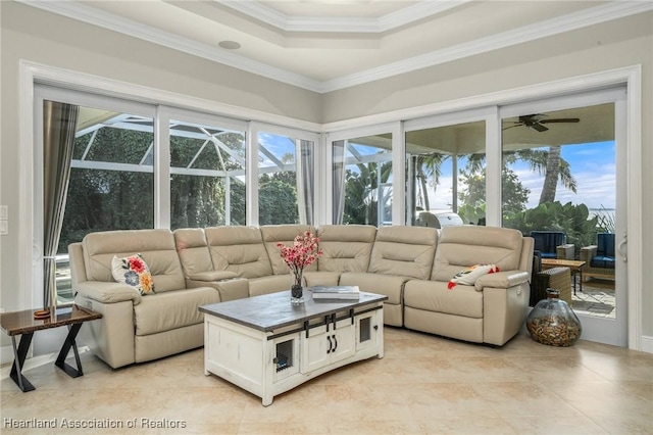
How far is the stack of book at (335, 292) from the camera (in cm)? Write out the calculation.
Opposite edges: (311, 293), (360, 293)
Physical span ≈ 36.6 cm
Span in pixels = 360 − 311 = 49 px
Focal length ≈ 410 px
Distance from the camera = focal length × physical span ÷ span in pixels = 410 × 36.6 ÷ 49 = 306.2 cm
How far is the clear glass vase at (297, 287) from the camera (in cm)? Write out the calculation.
Opposite edges: (297, 269), (297, 305)
Physical span ≈ 26.7 cm
Span in pixels = 305 − 269 = 36 px
Distance from the camera = focal length × physical span ÷ span in pixels = 410 × 26.7 ÷ 36 = 304.1 cm
